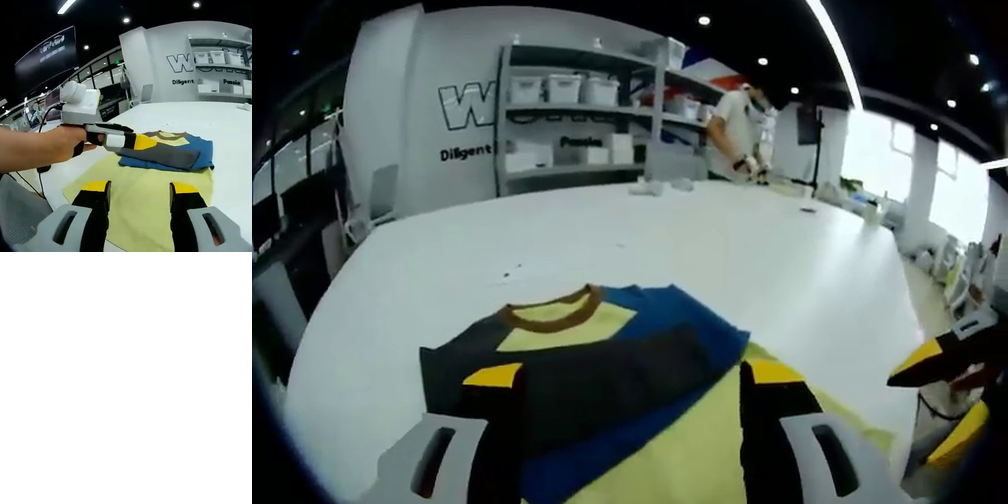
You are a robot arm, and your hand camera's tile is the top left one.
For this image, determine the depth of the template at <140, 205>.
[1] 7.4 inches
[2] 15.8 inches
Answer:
1
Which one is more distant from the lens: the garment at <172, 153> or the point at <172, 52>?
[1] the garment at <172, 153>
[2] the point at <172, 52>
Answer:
2
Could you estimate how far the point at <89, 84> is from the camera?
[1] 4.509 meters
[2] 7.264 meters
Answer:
1
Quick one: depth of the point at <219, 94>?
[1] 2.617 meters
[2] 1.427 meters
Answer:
2
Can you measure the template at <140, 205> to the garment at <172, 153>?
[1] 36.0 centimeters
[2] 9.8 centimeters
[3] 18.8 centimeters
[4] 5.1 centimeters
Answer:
3
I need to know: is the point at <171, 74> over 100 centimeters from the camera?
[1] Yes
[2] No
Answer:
1
